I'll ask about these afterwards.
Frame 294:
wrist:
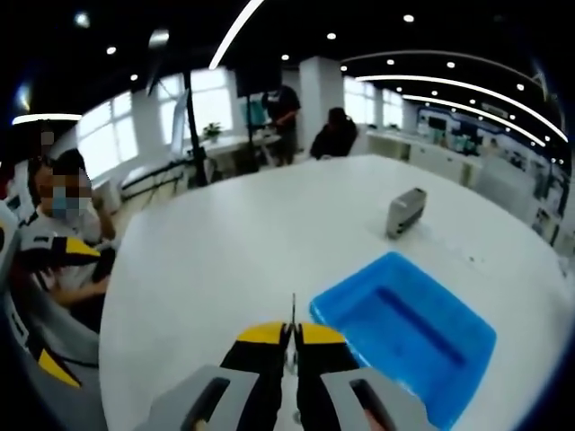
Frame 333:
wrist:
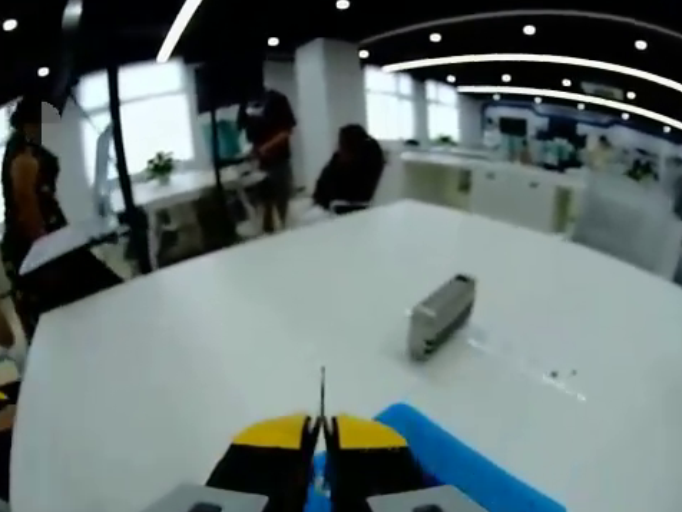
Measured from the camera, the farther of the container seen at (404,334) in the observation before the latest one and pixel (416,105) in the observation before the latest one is pixel (416,105) in the observation before the latest one.
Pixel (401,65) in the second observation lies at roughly 4367 millimeters from the camera.
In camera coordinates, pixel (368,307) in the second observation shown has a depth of 444 millimeters.
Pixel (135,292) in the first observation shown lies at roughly 215 millimeters from the camera.
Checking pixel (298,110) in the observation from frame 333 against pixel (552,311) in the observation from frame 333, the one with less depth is pixel (552,311) in the observation from frame 333.
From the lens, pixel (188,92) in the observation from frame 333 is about 3316 millimeters away.
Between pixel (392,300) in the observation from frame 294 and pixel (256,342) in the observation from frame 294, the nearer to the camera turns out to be pixel (256,342) in the observation from frame 294.
